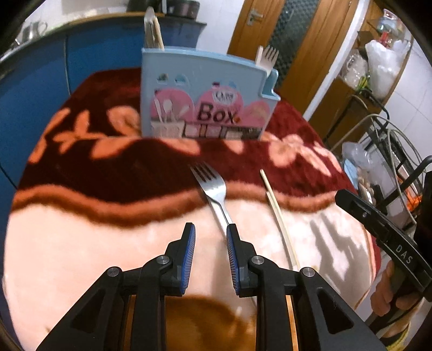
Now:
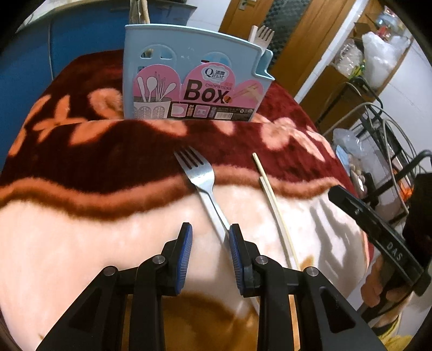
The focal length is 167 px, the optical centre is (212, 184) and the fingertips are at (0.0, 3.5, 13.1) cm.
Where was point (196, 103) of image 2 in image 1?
[208, 123]
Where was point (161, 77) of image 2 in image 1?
[175, 100]
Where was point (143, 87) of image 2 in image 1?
[159, 109]
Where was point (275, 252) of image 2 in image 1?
[280, 261]
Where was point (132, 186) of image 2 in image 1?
[150, 198]
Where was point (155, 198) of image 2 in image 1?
[170, 209]
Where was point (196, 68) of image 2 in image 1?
[207, 91]
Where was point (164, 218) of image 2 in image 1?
[178, 227]
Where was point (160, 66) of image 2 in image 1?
[175, 90]
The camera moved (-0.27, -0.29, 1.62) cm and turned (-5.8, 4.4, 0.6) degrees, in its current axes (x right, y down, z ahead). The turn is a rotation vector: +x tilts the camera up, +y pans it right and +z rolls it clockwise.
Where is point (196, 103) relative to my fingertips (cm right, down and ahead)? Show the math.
Same point in image 1: (208, 123)
Lens distortion: small
Without the rotation = (208, 123) rotated by (5.8, -4.4, -0.6) degrees = (194, 103)
Shift in x = 194 − 196 = -2 px, too small to triangulate
Depth by eye ≈ 17.8 cm
Right of the camera ≈ -1.9 cm
Down from the camera ≈ -9.5 cm
From the fingertips = (right, down, depth) − fingertips = (-1.9, -9.5, 17.8) − (0.0, 3.5, 13.1) = (-1.9, -13.0, 4.7) cm
Between the fingers? no
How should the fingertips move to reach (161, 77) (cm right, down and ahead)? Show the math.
Same point in image 1: (175, 100)
Lens distortion: too large to triangulate
Depth by eye ≈ 13.7 cm
Right of the camera ≈ -5.1 cm
Down from the camera ≈ -10.8 cm
From the fingertips = (right, down, depth) − fingertips = (-5.1, -10.8, 13.7) − (0.0, 3.5, 13.1) = (-5.1, -14.3, 0.6) cm
Between the fingers? no
